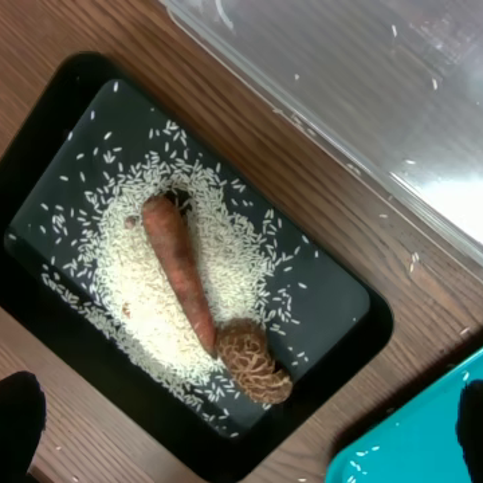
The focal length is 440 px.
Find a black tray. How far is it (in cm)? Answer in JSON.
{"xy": [4, 252], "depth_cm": 34.6}
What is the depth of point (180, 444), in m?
0.336
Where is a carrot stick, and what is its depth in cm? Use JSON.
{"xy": [168, 239], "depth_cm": 29.8}
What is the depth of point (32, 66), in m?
0.312
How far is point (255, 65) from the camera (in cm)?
28.8
